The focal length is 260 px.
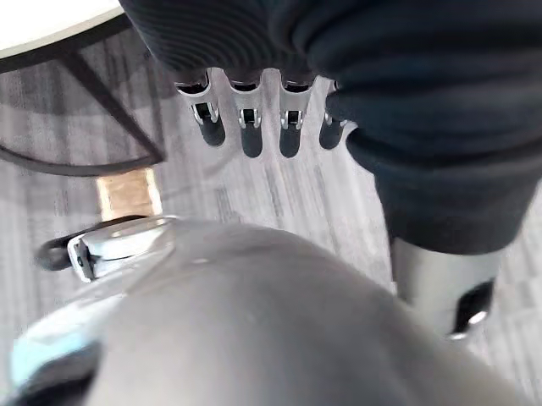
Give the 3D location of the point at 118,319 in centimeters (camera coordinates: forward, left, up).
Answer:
(13.1, 8.2, -5.6)

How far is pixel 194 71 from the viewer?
0.302 ft

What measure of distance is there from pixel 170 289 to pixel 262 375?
0.081m

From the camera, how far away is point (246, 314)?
7.7 cm

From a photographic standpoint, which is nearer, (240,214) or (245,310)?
(245,310)

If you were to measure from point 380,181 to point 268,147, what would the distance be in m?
0.510

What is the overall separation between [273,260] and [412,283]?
0.049m

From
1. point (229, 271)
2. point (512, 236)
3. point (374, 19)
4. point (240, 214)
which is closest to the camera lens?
point (374, 19)

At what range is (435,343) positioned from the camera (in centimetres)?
6.2

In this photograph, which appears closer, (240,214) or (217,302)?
(217,302)

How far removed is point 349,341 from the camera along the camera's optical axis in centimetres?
6.1

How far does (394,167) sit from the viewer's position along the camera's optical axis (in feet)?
0.196

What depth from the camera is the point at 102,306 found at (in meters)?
0.147

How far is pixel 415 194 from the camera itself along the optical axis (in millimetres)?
61

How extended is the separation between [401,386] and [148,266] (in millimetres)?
164

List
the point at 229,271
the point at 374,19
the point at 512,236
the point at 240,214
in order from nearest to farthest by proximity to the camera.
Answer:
1. the point at 374,19
2. the point at 512,236
3. the point at 229,271
4. the point at 240,214

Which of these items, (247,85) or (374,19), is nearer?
(374,19)

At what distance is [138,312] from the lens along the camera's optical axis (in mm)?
130

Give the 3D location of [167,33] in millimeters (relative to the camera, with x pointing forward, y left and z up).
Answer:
(71, 31, 49)

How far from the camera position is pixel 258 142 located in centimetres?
17.8

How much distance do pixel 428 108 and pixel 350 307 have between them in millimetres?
52

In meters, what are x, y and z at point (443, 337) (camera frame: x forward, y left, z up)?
(0.062, -0.040, -0.031)
